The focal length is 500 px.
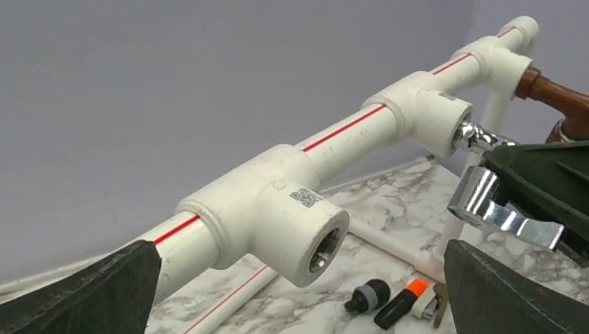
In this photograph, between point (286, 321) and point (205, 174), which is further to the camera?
point (205, 174)

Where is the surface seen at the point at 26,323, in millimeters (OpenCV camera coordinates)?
(-46, 27, 86)

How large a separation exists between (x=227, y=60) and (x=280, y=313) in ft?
1.138

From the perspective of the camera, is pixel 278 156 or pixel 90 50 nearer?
pixel 278 156

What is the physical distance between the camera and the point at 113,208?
0.701 meters

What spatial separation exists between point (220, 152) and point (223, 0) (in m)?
0.222

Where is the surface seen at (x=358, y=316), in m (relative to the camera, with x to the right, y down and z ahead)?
(0.087, 0.202, 0.658)

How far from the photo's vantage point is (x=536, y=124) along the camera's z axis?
85.0 cm

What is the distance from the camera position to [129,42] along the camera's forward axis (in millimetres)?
593

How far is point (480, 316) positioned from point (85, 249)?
2.230 ft

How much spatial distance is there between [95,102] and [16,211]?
169 mm

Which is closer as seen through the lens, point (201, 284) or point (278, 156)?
point (278, 156)

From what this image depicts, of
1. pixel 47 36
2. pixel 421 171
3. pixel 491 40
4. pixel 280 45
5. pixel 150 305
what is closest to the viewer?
pixel 150 305

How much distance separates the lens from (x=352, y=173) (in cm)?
94.1

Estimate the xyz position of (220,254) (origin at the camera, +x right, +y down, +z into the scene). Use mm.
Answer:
(-30, 36, 201)

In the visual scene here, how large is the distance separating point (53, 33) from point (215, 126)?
0.794 feet

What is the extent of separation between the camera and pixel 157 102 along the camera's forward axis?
2.140 feet

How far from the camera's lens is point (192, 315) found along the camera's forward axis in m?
0.642

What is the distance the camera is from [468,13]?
2.937ft

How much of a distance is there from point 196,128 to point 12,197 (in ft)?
0.793

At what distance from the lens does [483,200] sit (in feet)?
0.927

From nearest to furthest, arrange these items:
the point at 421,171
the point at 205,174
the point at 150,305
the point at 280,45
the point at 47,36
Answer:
the point at 150,305, the point at 47,36, the point at 280,45, the point at 205,174, the point at 421,171

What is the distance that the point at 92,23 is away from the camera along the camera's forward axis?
1.838ft
